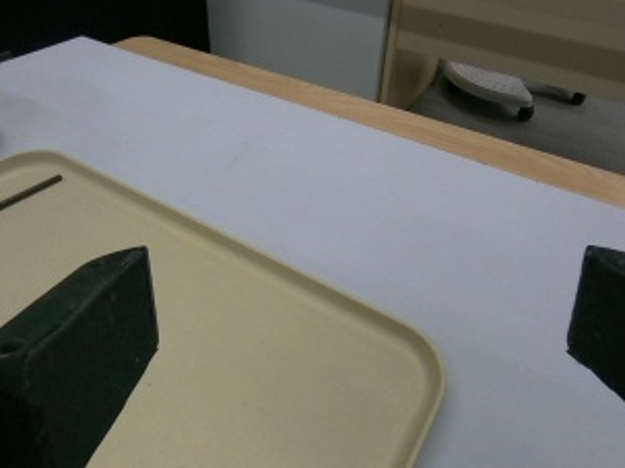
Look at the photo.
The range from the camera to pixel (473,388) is 239 millimetres.
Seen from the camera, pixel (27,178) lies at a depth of 362 millimetres.
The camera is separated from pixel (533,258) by 316 millimetres.
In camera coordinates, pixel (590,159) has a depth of 1490 millimetres.
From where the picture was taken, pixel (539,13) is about 1170 millimetres away.
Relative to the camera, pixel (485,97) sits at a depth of 1717 millimetres.
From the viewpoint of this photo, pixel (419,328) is 249 millimetres away.
